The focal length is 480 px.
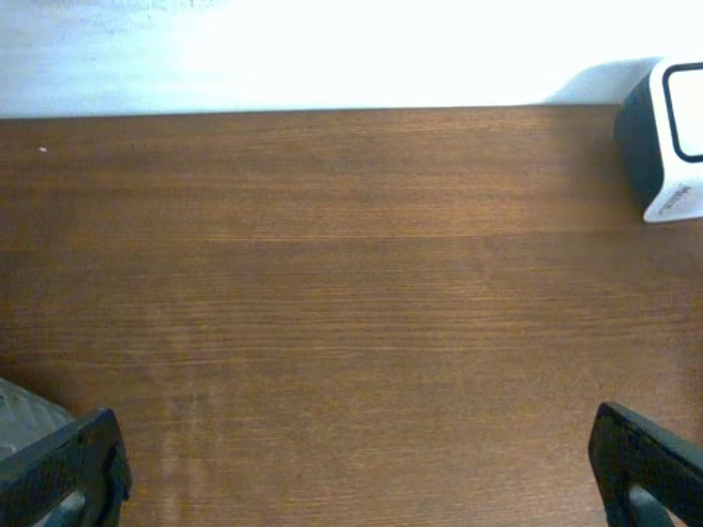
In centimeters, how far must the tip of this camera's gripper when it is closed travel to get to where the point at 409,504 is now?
28.8

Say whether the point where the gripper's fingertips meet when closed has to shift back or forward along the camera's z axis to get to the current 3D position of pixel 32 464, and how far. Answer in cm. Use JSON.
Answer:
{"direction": "back", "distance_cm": 2.2}

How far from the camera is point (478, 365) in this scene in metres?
0.38

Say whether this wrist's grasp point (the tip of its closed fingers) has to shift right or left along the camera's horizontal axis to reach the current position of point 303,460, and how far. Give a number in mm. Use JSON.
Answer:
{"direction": "left", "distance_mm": 37}

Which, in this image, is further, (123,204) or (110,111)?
(110,111)

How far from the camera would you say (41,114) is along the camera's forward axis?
48.9 cm

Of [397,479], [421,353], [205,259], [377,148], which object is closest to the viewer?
[397,479]

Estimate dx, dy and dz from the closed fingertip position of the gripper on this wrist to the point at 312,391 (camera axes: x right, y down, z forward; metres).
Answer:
(-0.032, 0.067, 0.281)

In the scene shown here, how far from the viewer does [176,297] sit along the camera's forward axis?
40.9 centimetres

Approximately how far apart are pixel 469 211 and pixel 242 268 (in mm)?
212

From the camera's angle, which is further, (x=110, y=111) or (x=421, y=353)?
(x=110, y=111)

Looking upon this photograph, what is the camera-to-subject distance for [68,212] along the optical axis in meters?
0.44

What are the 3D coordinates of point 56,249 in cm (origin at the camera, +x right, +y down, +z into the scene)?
(-26.4, -1.2, 42.9)

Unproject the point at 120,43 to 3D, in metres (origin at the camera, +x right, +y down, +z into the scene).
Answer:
(-0.200, -0.191, 0.413)

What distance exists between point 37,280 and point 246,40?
27.7 cm

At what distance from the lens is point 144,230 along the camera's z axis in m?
0.43

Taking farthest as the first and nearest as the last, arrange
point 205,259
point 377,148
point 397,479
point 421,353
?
point 377,148
point 205,259
point 421,353
point 397,479

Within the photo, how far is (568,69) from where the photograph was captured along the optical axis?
0.45 m

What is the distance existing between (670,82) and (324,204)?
0.31 m

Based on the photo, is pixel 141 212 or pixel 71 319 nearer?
pixel 71 319

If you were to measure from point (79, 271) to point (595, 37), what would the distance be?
0.50m

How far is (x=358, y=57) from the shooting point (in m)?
0.43

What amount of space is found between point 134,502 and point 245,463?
0.273 feet

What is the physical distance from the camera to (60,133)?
48.0 cm

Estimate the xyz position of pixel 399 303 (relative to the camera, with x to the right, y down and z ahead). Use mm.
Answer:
(41, 34, 404)

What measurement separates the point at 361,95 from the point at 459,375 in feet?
0.94

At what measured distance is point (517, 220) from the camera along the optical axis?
0.43m
